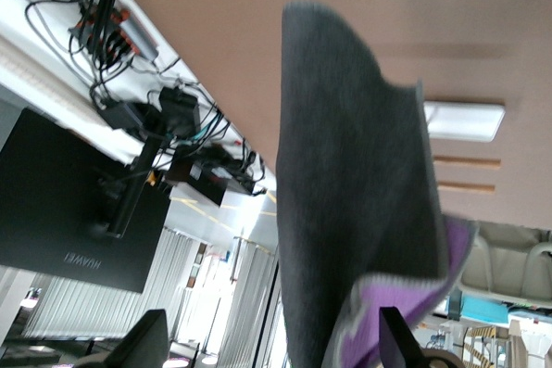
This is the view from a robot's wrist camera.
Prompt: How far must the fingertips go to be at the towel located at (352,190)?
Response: 0.071 meters

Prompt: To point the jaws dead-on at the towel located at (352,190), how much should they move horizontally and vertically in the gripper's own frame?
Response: 0.039 meters to the right, 0.052 meters up

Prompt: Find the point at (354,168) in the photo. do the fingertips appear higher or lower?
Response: lower

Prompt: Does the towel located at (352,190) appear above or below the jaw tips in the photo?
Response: above

